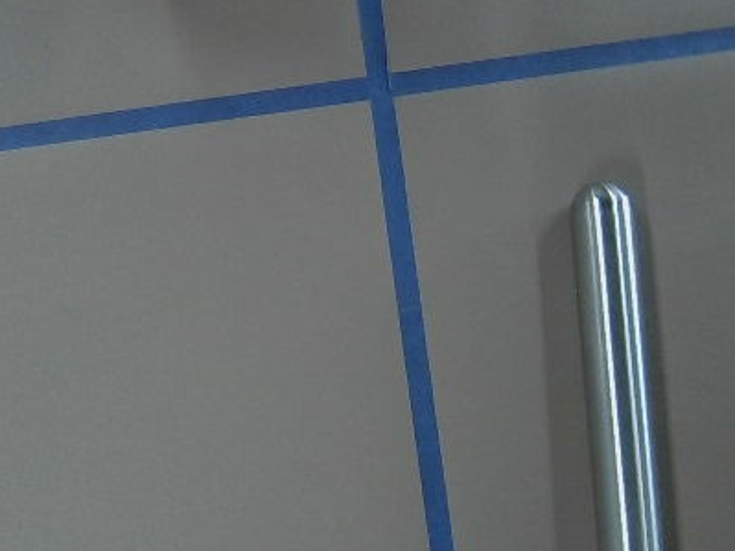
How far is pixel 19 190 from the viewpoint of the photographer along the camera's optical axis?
0.351m

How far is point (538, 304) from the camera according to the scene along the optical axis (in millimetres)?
360

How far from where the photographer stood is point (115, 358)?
0.350 meters

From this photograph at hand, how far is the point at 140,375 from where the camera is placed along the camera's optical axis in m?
0.350

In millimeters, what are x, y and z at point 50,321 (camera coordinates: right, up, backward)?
(-132, -19, -349)

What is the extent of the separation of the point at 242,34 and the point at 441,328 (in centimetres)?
14.7

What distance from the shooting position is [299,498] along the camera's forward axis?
0.351 m

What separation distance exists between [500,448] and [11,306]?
0.695 ft

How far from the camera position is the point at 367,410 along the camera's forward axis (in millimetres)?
355

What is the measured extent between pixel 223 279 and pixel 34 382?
0.091 m

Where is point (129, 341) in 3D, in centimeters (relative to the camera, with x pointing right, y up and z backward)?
(-9.9, -2.8, -35.1)

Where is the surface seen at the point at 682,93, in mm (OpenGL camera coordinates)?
(129, 74, -368)

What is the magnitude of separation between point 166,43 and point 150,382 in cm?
14.1

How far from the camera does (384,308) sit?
1.171ft

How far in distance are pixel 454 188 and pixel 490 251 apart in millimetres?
30

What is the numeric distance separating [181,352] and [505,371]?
0.135 metres

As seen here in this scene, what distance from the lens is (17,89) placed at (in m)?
0.353

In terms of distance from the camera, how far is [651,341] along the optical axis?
362 mm
